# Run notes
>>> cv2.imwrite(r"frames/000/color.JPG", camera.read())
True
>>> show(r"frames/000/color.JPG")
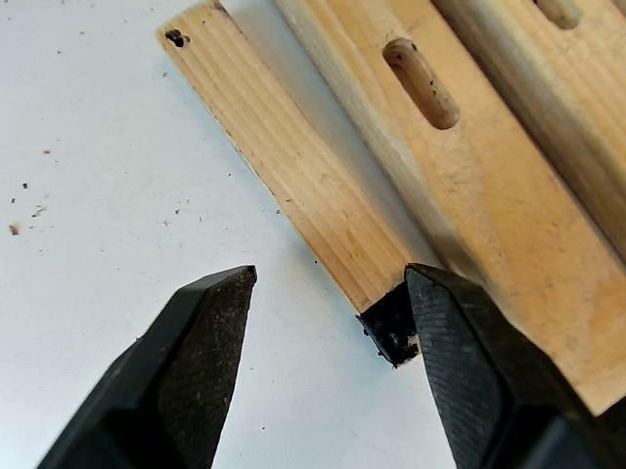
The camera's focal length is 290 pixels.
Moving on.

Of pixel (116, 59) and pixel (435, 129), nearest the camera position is pixel (435, 129).
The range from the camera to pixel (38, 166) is 11.8 cm.
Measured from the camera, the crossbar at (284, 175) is 10.7 cm away.
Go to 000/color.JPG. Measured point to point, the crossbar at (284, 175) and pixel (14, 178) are 10.9 cm apart.
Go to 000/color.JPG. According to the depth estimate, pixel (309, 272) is 11.7 cm from the camera.
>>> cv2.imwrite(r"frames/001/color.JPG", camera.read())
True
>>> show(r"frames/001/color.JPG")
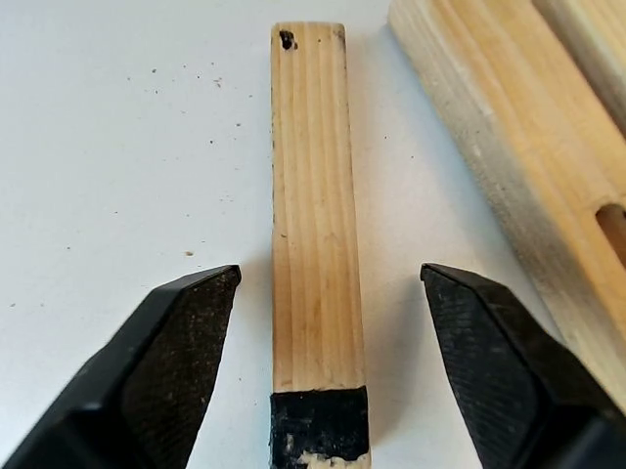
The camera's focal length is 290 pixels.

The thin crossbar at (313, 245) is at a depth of 9.3 cm.
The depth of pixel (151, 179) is 10.7 cm.
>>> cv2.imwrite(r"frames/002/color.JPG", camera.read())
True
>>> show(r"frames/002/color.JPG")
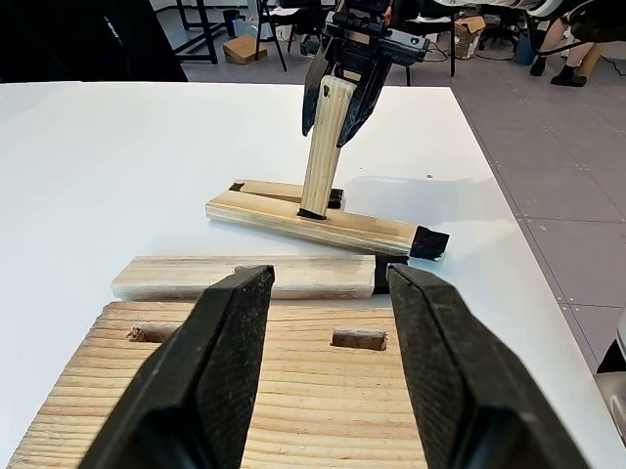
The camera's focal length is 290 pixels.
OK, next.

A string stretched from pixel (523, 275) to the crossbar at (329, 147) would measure 20.1 cm.
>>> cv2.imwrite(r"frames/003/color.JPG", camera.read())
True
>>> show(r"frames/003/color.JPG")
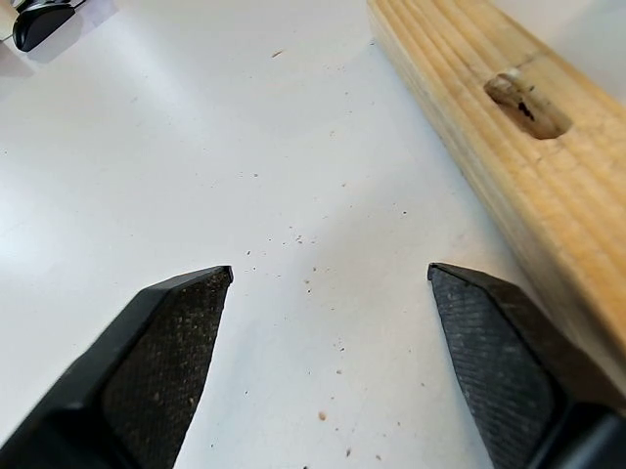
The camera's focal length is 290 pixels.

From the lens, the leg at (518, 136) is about 9.0 cm away.
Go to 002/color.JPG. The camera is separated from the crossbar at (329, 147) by 24.1 cm.
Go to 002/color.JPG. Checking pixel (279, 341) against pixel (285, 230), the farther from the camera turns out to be pixel (285, 230).
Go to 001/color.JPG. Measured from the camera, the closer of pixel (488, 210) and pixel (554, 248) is pixel (554, 248).
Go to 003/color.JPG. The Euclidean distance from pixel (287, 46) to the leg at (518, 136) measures 16.5 cm.
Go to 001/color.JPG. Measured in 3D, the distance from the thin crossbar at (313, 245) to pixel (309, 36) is 7.7 cm.
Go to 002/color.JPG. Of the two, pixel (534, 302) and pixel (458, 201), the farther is pixel (458, 201).
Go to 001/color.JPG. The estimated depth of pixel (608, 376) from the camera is 8.6 cm.
